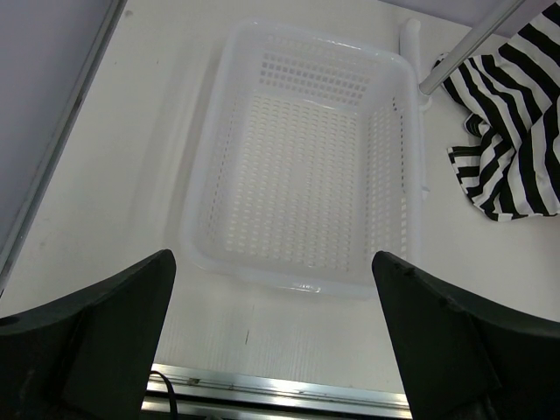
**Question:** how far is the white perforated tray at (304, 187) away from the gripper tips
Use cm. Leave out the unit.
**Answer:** 35.0

